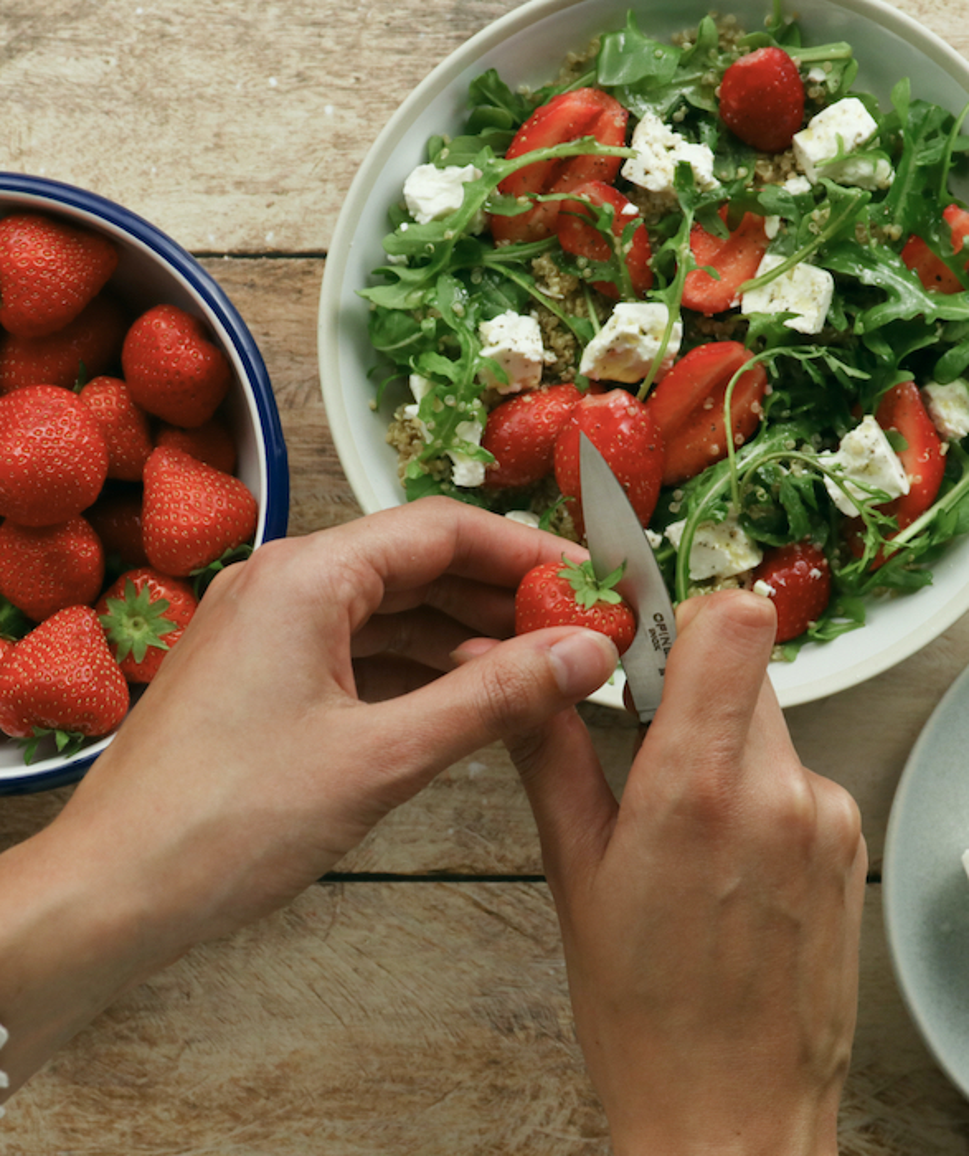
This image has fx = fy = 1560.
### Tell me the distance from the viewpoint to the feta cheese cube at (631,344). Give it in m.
About 0.457 m from the camera.

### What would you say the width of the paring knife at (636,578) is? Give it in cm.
Somewhere near 1.6 cm.

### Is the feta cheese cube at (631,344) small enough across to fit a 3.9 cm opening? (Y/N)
Y

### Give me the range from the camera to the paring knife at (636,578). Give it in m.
It's about 0.405 m away.

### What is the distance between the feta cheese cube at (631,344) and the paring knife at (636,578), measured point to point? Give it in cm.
I get 8.6 cm.

